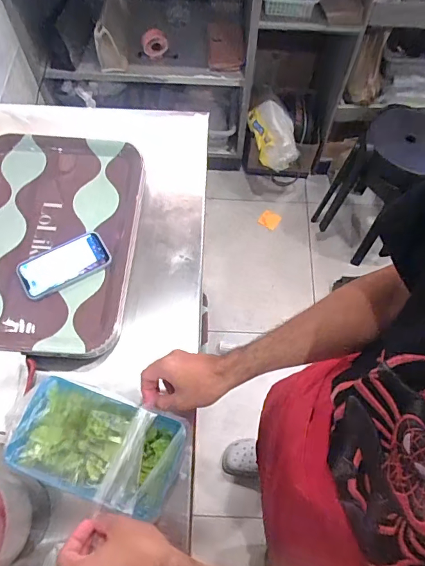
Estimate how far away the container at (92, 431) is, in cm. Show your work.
Edge pixels: (16, 414), (179, 472)
Physical size ≈ 24.0 cm
Size in the image = √((179 − 16)² + (472 − 414)²) = 173 px
Focal length ≈ 420 px
Depth = focal length × physical size / size in the image = 420 × 24.0 / 173 = 58.3 cm
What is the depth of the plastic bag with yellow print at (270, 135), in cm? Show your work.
Edge pixels: (263, 101), (284, 170)
Physical size ≈ 27.0 cm
Size in the image = √((284 − 263)² + (170 − 101)²) = 72 px
Depth = focal length × physical size / size in the image = 420 × 27.0 / 72 = 157.5 cm
